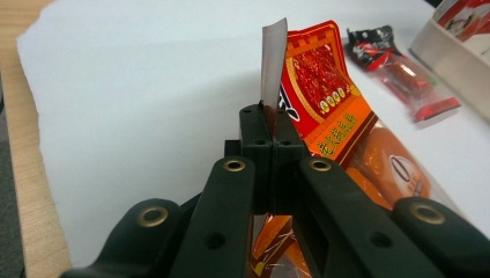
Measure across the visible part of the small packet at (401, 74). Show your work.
Physical size: about 15.3 cm
Edge pixels: (360, 30), (438, 113)
Size in the image = sqrt((438 - 360)^2 + (113 - 30)^2) = 114 px
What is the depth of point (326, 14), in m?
0.39
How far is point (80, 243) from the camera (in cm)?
12.8
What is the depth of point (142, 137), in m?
0.17
